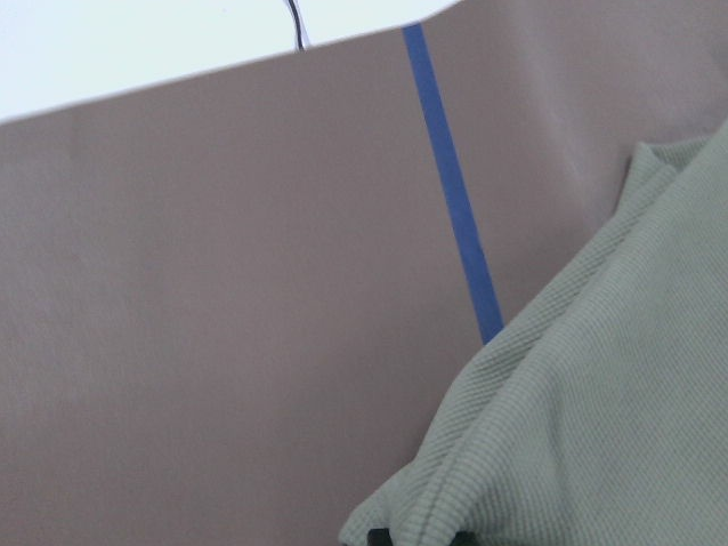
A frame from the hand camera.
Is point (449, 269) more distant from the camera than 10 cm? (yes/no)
Yes
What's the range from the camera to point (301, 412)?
21.1 cm
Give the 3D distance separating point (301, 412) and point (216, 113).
15.3 cm
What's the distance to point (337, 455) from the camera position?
20.4 cm
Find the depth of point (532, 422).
17.5 cm
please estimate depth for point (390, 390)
21.1 cm
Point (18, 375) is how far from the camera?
22.7 cm
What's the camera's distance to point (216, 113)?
26.5 cm
